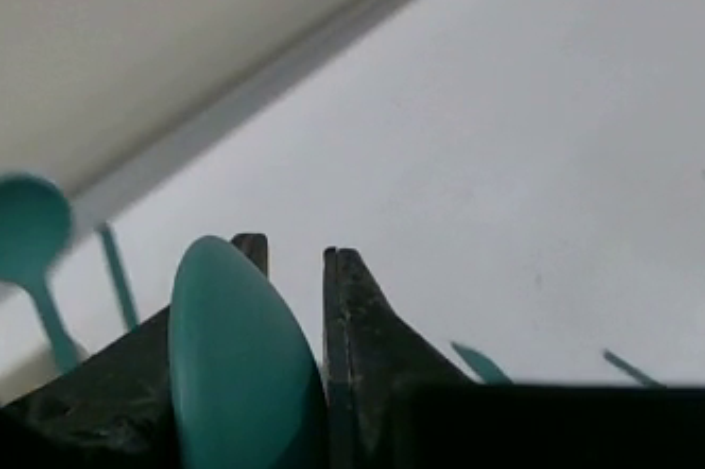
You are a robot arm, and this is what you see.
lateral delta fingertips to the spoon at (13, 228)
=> About 4.2 in left.
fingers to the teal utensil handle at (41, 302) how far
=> 7.6 in.
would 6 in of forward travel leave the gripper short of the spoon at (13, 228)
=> no
